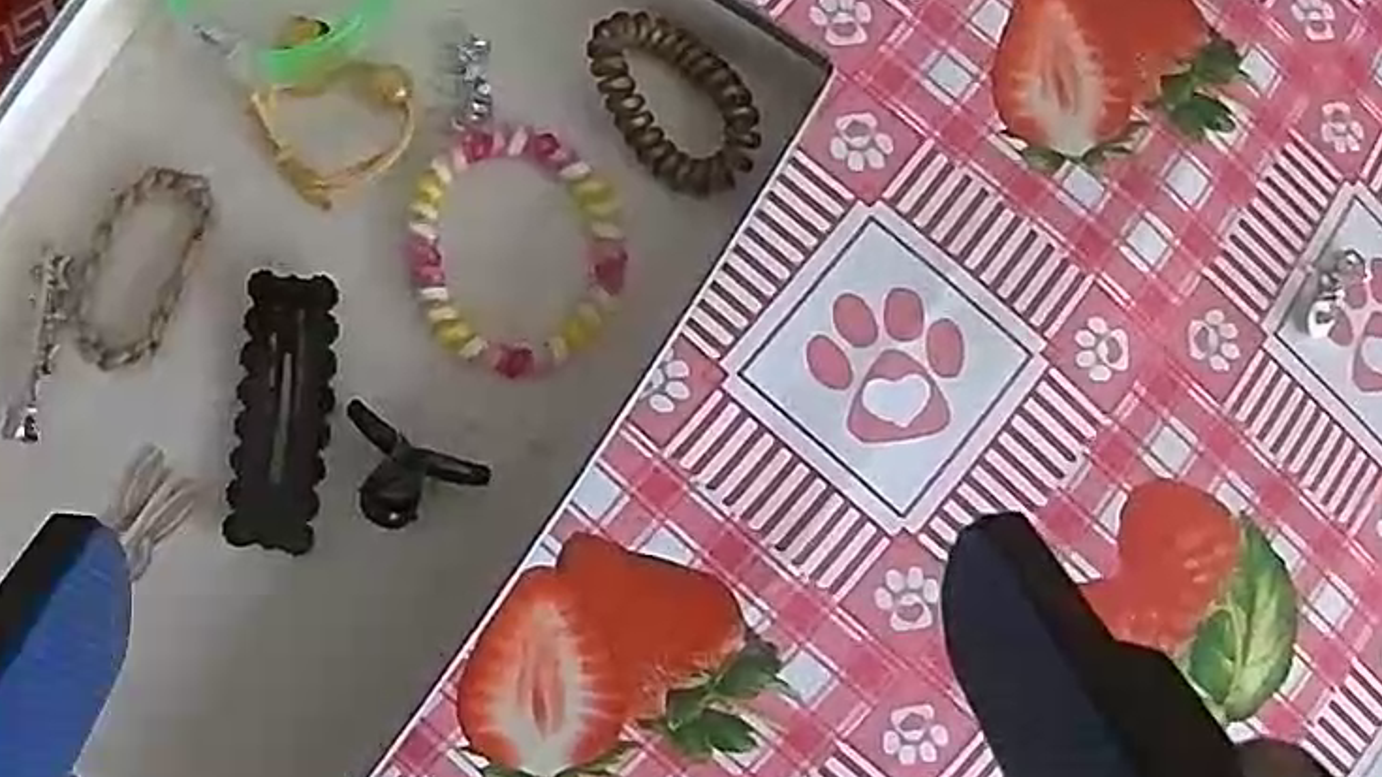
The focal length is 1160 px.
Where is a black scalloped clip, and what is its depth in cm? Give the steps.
Position in the image: (284, 352)
Edges: (269, 547), (298, 276)
Apparent size = √((298 − 269)² + (547 − 276)²) = 273 px
Actual size ≈ 8.0 cm
Distance from the camera = focal length × actual size / apparent size = 1160 × 8.0 / 273 = 34.0 cm
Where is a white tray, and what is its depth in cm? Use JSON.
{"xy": [275, 676], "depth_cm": 31.6}
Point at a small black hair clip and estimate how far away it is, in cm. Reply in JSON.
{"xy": [399, 480], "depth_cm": 31.8}
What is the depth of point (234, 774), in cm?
30.8
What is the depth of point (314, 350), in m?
0.332
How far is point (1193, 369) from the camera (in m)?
0.315
